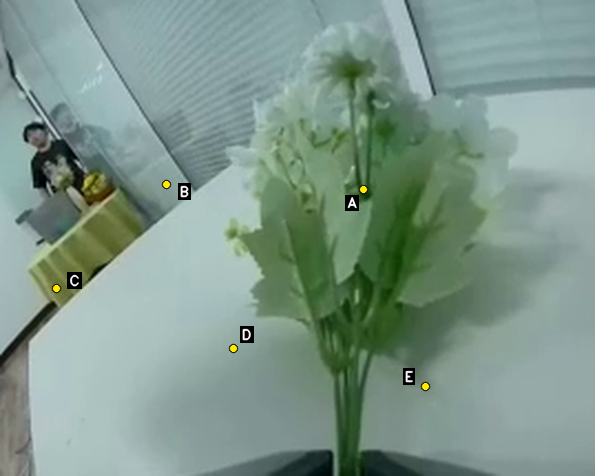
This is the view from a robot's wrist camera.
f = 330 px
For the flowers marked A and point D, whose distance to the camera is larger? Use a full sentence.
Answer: Out of the flowers marked A and point D, the one further from the camera is point D.
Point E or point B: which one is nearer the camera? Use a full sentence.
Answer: Between point B and point E, the nearer to the camera turns out to be point E.
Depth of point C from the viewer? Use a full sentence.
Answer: From where the picture was taken, point C is about 67 in away.
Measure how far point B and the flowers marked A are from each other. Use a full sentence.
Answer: The direct distance between point B and the flowers marked A works out to 64 in.
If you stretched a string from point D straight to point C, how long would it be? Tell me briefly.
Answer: Straight-line distance, point D to point C: 79 in.
